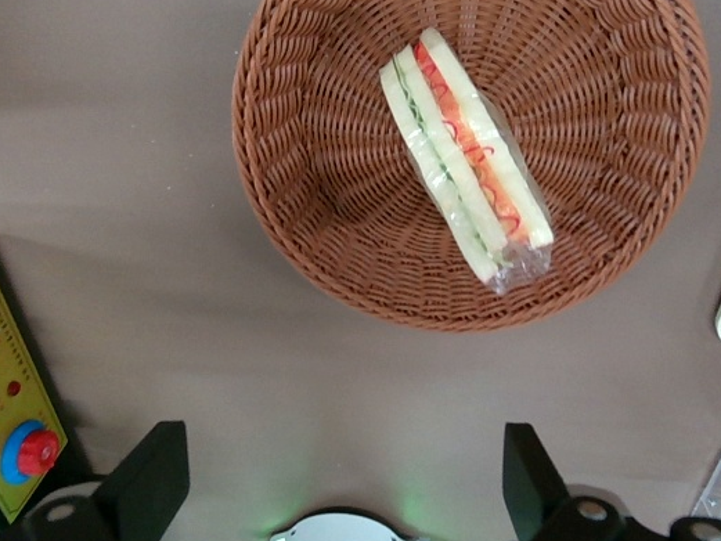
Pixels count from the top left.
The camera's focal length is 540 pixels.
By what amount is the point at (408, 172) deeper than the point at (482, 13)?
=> ~6.4 centimeters.
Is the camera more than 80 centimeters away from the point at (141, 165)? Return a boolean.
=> False
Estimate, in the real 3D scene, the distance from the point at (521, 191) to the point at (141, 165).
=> ~29.6 centimeters.
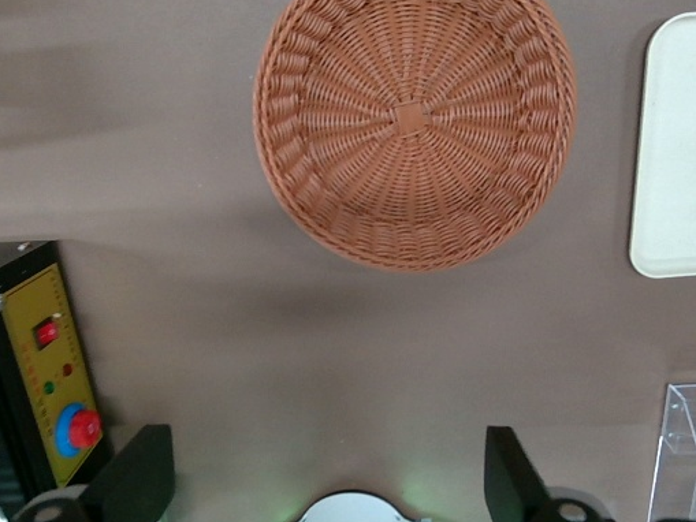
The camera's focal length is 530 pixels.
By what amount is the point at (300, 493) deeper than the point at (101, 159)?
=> ~13.8 centimeters.
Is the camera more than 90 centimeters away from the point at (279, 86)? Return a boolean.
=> False
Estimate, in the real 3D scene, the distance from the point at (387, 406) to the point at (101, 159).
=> ~42.9 centimeters.
